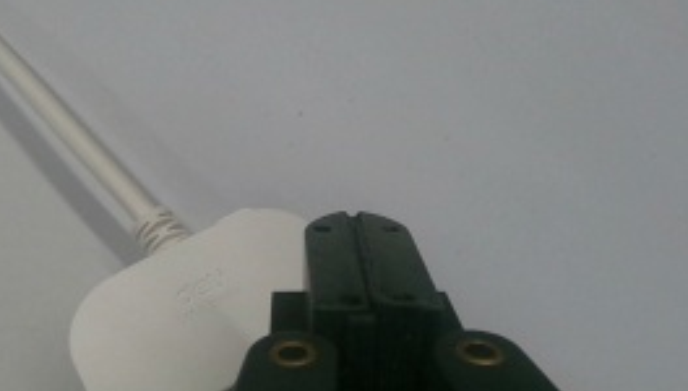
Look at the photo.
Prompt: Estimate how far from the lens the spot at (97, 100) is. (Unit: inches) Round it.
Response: Around 7 in

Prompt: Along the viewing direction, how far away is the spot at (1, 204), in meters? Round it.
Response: Around 0.16 m

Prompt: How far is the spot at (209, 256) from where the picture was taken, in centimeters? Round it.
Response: Around 13 cm

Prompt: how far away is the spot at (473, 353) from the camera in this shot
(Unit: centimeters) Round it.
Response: Around 7 cm

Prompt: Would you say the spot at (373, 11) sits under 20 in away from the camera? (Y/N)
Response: Y

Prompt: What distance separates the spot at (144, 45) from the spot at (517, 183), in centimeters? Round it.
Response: Around 14 cm

